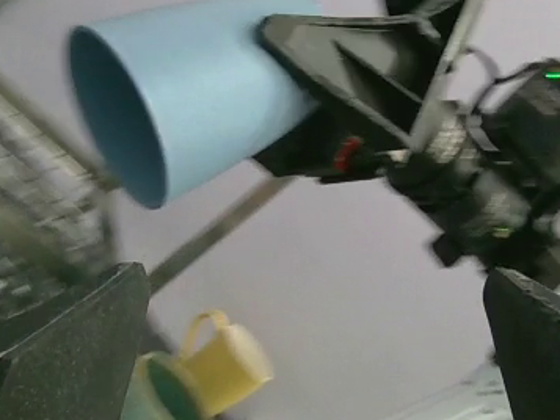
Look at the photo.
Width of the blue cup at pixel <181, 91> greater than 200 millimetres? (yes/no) No.
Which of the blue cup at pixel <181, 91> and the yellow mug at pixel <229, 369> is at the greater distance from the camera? yellow mug
